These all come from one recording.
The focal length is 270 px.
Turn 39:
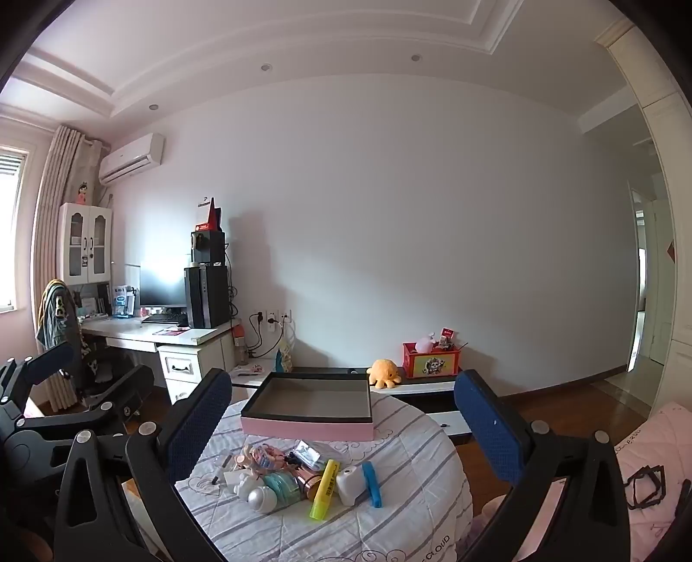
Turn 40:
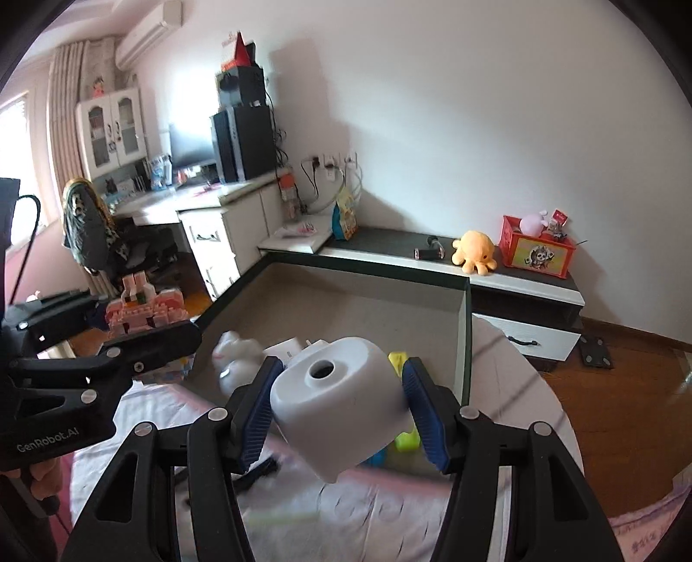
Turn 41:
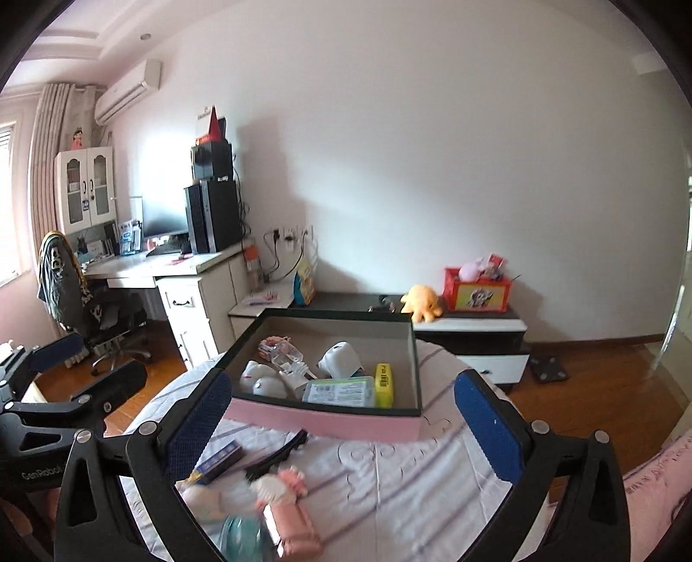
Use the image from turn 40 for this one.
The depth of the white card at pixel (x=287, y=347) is 0.3 meters.
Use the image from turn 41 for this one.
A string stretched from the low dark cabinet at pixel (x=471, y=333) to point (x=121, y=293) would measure 2.2 meters.
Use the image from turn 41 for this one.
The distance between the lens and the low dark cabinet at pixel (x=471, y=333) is 1.1 meters.
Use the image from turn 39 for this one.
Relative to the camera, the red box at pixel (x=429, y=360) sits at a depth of 1.5 meters.
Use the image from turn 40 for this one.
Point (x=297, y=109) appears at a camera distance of 1.1 meters.
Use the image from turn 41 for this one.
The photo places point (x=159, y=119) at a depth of 1.3 meters.
